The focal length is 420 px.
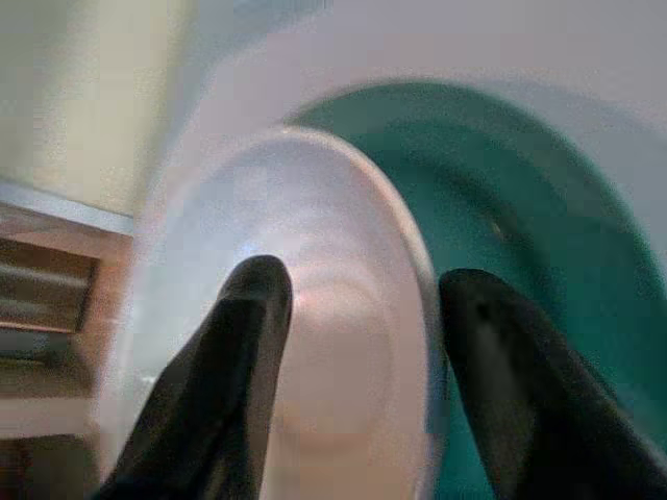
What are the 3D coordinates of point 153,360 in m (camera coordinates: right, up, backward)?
(-0.072, -0.046, -0.169)

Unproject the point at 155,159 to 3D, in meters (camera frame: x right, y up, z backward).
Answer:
(-0.171, 0.082, -0.404)

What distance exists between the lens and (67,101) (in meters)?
0.357

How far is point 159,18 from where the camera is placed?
0.405 m

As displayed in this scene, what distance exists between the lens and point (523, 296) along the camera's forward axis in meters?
0.078

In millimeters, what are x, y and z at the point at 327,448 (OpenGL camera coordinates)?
(-2, -64, -133)

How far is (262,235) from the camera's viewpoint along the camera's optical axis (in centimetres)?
15.5

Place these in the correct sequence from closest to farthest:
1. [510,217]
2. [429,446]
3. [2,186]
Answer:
[429,446], [510,217], [2,186]

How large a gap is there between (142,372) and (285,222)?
8.6 centimetres

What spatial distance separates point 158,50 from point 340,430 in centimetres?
40.4

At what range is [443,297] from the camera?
88 mm

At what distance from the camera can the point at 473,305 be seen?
78 mm

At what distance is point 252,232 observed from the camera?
155 millimetres

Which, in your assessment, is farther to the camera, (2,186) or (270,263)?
(2,186)

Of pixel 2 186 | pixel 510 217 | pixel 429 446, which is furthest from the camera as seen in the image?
pixel 2 186

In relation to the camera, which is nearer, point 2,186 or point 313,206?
point 313,206

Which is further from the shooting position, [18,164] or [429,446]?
[18,164]

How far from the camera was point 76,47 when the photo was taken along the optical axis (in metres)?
0.361

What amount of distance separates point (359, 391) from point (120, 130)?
0.356 metres

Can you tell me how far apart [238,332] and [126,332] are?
0.126 meters

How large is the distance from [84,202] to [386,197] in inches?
13.37

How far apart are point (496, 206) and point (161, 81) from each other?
377 mm

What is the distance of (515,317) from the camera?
0.071 metres
